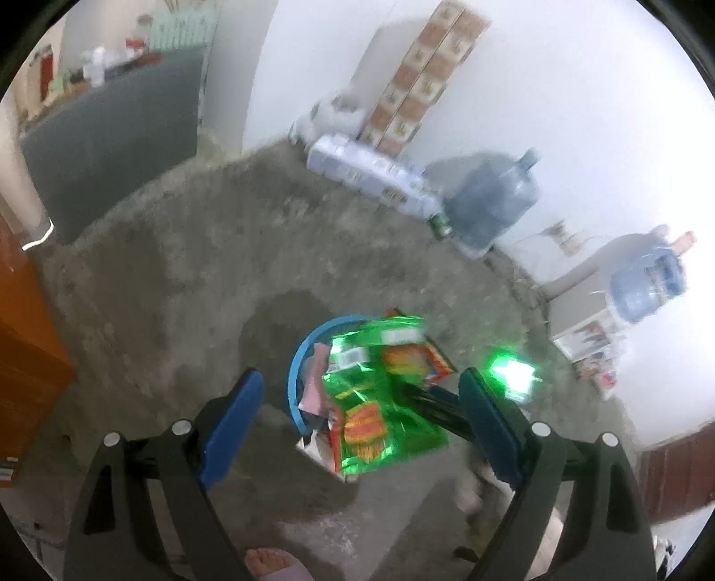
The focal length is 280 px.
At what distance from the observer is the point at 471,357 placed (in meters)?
0.825

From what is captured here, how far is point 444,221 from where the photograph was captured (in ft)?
3.304

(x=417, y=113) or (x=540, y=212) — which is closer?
(x=417, y=113)

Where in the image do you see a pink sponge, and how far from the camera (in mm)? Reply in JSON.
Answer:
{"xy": [313, 380], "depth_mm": 375}

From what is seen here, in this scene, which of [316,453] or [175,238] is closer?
[316,453]

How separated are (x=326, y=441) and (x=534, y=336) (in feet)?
3.536

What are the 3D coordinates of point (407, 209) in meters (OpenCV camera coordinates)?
(0.190, -0.353, 1.002)

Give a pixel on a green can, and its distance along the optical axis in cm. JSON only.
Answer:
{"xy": [440, 224], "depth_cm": 100.6}

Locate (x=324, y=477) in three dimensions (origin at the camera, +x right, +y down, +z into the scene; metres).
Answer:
(-0.075, 0.390, 0.521)

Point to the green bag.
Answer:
(380, 402)

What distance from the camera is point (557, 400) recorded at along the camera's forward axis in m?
0.923

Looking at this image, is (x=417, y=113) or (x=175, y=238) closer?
(x=175, y=238)

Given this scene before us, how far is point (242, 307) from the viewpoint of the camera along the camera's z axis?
628mm

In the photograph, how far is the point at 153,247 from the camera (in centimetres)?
58.8

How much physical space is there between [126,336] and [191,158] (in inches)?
25.92

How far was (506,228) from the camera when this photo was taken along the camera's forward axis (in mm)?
964

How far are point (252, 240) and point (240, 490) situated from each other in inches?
24.90

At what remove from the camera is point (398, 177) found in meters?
0.951

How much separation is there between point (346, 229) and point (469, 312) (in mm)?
508

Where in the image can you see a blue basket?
(297,358)

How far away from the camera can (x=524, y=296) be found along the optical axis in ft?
3.683

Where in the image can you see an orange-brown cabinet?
(23,335)
